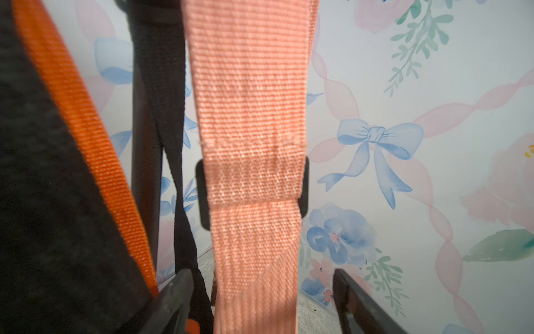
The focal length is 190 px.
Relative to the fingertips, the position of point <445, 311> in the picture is lower.
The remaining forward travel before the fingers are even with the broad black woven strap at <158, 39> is 0.03 meters.
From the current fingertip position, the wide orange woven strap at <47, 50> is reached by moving 0.06 meters to the left, 0.09 meters up and 0.00 meters back.
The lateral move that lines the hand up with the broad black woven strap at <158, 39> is 0.04 meters to the left.
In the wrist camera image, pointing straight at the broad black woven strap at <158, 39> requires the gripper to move up.
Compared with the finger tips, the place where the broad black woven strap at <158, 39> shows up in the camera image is higher.
